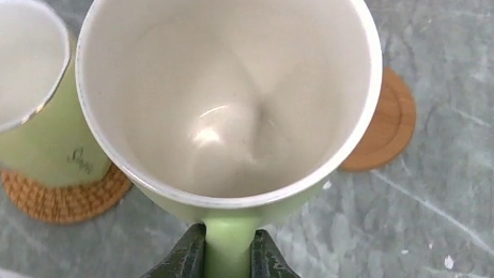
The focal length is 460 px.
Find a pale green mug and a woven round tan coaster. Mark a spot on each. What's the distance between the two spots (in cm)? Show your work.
Pale green mug: pixel (228, 48), depth ≈ 16.6 cm
Woven round tan coaster: pixel (67, 204), depth ≈ 32.4 cm
Gap in the image plane ≈ 13.7 cm
Depth gap = 32.4 − 16.6 = 15.8 cm
Total distance = √(gap in the image plane² + depth gap²) = √(13.7² + 15.8²) = 20.9 cm
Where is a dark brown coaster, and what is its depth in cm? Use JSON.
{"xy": [383, 144], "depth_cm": 32.3}
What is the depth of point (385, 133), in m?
0.326
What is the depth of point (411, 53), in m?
0.353
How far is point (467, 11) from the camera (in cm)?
36.2
